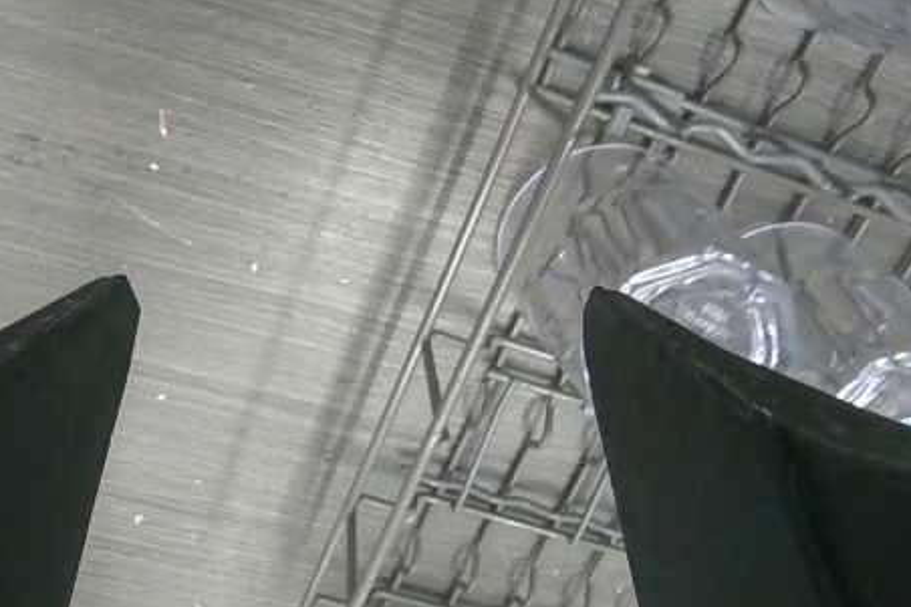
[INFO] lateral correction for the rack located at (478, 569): right
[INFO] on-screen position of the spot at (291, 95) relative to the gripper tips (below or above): above
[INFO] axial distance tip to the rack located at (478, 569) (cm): 2.3
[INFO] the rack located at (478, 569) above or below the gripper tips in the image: below
